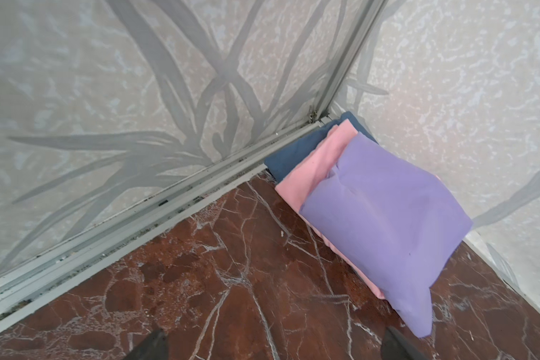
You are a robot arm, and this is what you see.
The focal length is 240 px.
- Would packing the lilac tee at (x=384, y=222) away shrink the tally of items right of the gripper in the camera's view? Return JSON.
- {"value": "yes"}
- If someone wants to set a spoon beside the pink tee at (x=314, y=176) on the same side as the gripper, which side, right or left, in the camera's view should they use? Return JSON.
- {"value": "left"}
